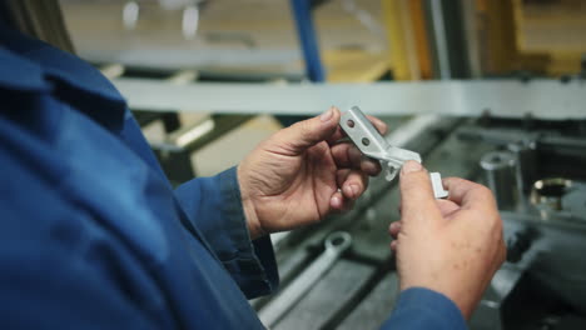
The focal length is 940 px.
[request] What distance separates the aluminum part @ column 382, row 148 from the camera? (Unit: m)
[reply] ~0.960 meters
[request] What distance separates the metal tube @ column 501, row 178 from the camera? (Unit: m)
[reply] ~1.119 meters
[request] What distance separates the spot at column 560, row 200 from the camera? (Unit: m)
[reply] ~1.089 meters
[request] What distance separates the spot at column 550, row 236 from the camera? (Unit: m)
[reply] ~1.073 meters
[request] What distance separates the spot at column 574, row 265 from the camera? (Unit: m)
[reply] ~1.059 meters
